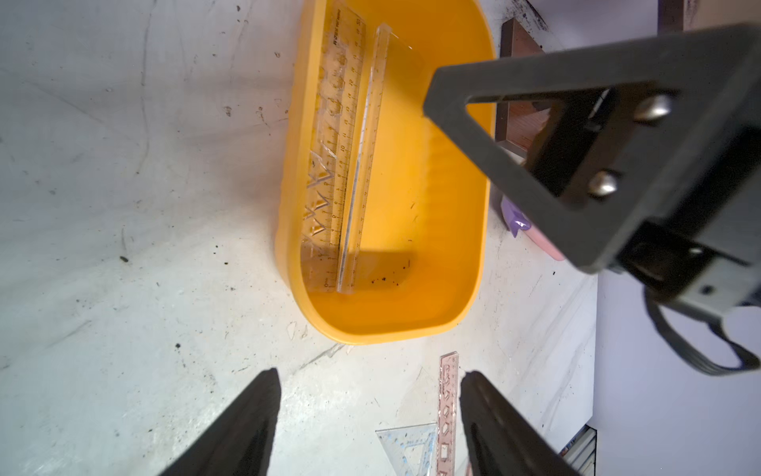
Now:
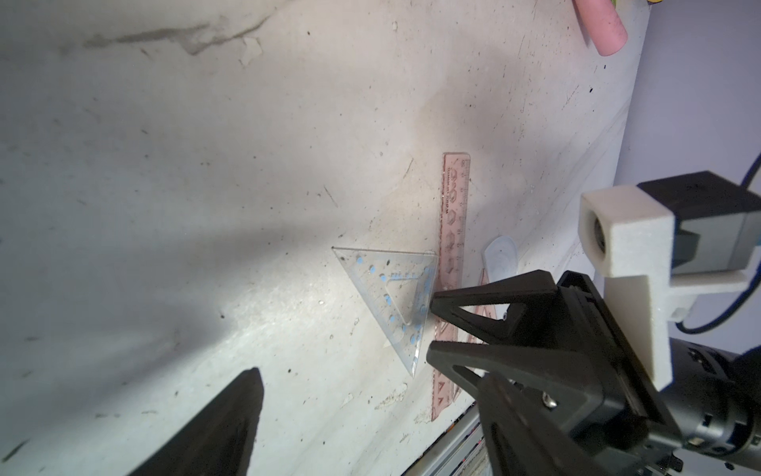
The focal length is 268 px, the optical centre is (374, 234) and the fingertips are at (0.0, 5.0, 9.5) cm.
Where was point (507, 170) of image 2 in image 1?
[487, 352]
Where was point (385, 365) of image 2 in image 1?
out of view
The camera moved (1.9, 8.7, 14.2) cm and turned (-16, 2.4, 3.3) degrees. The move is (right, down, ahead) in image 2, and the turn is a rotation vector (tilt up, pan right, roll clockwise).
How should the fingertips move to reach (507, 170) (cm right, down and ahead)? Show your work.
Match in image 1: (487, 352)
Lens distortion: small, but non-square pixels can throw off triangulation
Depth by eye ≈ 24.1 cm
Right of the camera ≈ 12.0 cm
Down from the camera ≈ -5.4 cm
Offset = (right, down, depth) − fingertips = (12.0, -5.4, 24.1) − (0.0, 5.0, 9.5) = (12.0, -10.4, 14.6) cm
Between the fingers? no
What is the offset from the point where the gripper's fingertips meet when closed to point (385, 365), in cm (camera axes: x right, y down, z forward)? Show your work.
Match in image 1: out of view, so can't triangulate
Depth by eye ≈ 18.0 cm
Right of the camera ≈ 0.7 cm
Down from the camera ≈ 8.3 cm
Offset = (right, down, depth) − fingertips = (0.7, 8.3, 18.0) − (0.0, 5.0, 9.5) = (0.7, 3.3, 8.5) cm
Between the fingers? no
